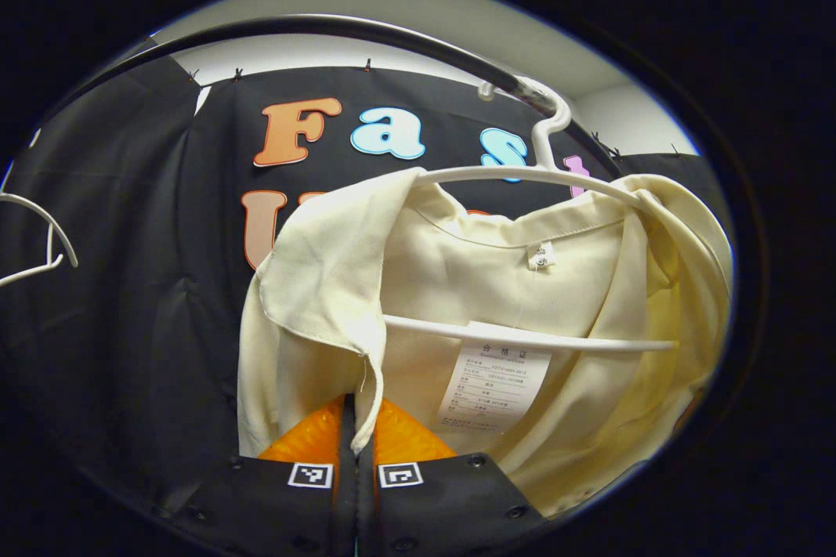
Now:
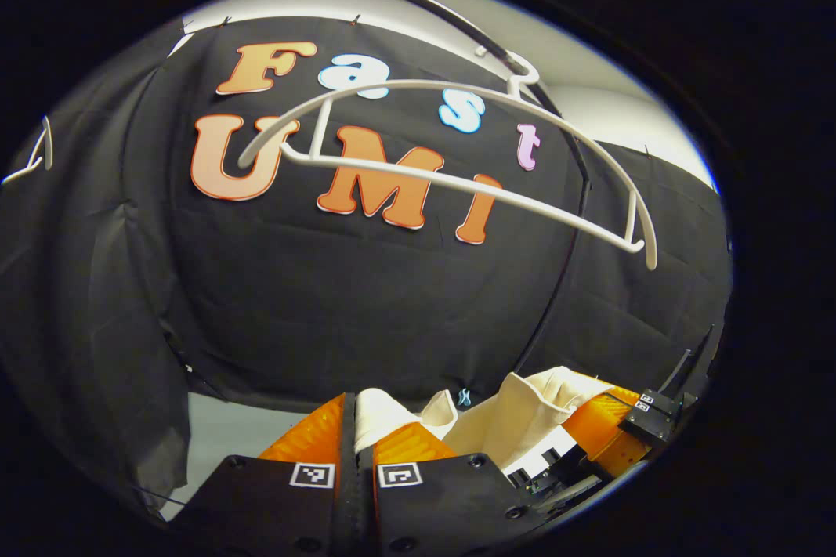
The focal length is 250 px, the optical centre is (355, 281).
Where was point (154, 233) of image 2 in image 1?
[214, 304]
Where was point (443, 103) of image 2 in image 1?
[484, 152]
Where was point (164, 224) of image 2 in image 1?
[223, 297]
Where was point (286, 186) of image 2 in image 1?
hidden
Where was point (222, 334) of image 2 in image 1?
hidden
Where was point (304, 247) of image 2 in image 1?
hidden
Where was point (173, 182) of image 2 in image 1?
[230, 252]
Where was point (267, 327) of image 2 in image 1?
hidden
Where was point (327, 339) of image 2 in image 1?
hidden
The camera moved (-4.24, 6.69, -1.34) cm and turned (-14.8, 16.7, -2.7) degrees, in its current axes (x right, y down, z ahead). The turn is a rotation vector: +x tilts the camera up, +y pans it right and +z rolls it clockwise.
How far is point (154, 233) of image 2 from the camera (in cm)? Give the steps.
Same point in image 1: (214, 304)
Lens distortion: too large to triangulate
Estimated depth ≈ 62.8 cm
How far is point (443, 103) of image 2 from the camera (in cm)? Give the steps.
Same point in image 1: (484, 152)
Lens distortion: too large to triangulate
Estimated depth ≈ 58.5 cm
